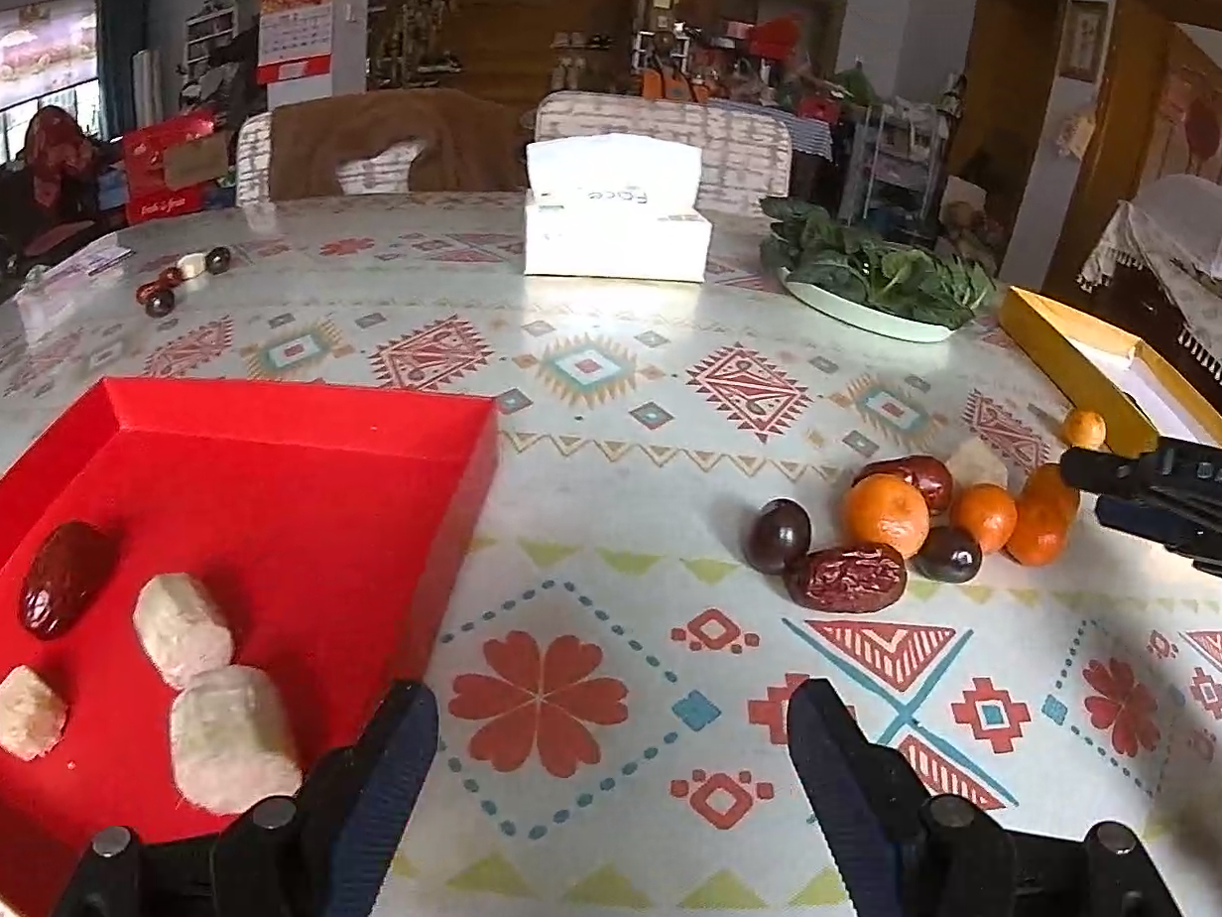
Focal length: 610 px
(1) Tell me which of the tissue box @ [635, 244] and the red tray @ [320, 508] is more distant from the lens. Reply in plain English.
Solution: The farther one is the tissue box.
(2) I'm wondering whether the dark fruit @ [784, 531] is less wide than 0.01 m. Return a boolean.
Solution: False
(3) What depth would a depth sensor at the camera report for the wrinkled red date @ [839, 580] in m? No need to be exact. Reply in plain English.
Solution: Depth: 0.20 m.
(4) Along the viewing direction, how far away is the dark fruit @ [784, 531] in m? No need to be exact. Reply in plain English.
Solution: Approximately 0.22 m.
